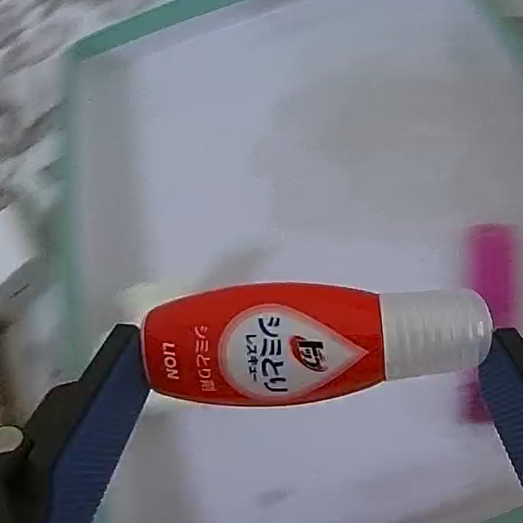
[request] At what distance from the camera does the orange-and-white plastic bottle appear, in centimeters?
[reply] 10.6
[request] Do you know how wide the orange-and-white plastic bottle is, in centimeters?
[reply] 2.5
